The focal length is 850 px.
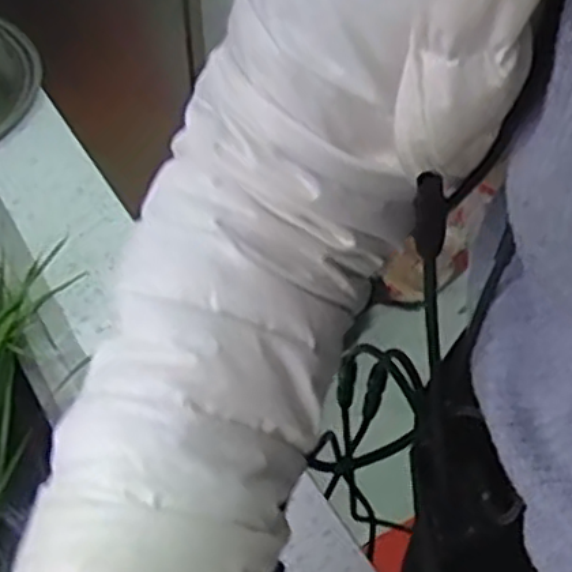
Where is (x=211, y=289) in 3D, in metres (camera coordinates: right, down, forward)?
(-0.027, 0.002, 0.318)

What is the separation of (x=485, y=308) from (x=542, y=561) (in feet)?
0.34

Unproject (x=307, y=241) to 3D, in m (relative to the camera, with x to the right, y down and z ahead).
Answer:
(0.009, -0.016, 0.329)

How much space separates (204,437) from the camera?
302mm

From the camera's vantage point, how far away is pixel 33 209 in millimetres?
719

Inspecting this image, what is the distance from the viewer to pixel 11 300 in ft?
2.02

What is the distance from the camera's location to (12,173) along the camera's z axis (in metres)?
0.76

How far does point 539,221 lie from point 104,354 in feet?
0.55

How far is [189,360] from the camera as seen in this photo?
0.998 ft

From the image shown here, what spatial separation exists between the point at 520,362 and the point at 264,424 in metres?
0.10

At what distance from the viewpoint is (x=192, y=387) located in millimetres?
302

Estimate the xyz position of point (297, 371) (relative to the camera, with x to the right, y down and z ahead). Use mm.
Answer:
(5, 33, 323)

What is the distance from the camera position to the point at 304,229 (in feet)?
1.08

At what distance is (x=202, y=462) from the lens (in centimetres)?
30.0

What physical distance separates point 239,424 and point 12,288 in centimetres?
35.7

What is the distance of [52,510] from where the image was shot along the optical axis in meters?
0.31

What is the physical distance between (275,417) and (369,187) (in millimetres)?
93
